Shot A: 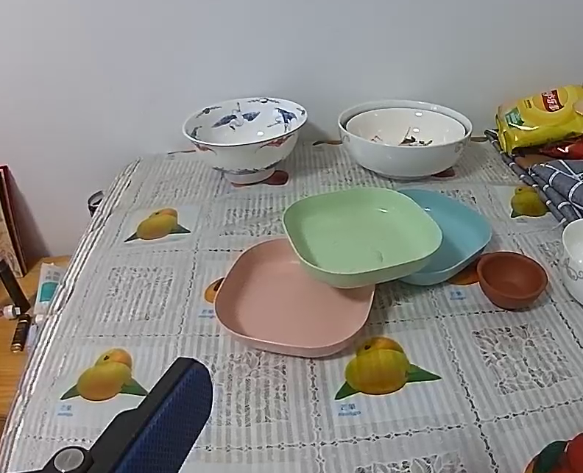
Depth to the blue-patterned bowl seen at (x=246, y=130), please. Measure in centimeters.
around 70.9 centimetres
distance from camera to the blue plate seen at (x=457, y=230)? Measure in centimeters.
around 49.6 centimetres
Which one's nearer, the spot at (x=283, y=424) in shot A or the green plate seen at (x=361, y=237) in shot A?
the spot at (x=283, y=424) in shot A
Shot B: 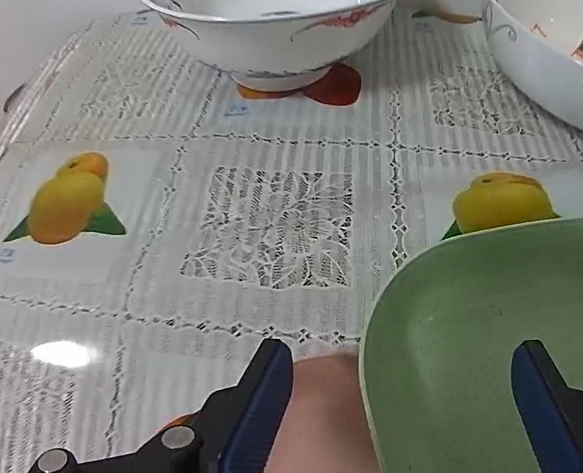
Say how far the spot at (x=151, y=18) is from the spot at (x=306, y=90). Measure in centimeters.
around 18.6 centimetres
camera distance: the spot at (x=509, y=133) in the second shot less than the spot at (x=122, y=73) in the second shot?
yes
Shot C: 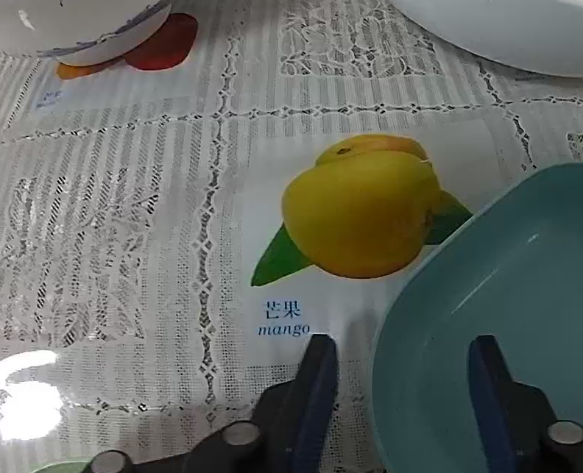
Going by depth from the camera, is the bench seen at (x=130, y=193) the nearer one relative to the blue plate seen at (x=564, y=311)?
no
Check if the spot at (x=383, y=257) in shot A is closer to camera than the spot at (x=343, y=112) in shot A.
yes
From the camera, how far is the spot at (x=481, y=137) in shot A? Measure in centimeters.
around 73.5 centimetres
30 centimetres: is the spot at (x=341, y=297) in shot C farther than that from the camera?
no
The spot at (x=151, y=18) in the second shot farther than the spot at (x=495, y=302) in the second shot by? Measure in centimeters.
around 21.3 centimetres
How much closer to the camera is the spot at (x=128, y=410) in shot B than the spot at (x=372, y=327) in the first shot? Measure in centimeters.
22.4 centimetres
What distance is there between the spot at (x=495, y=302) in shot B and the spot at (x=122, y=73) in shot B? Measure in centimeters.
around 30.3 centimetres
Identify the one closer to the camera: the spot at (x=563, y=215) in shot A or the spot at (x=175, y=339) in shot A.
the spot at (x=175, y=339) in shot A
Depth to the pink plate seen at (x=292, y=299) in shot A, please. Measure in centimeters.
around 44.1 centimetres
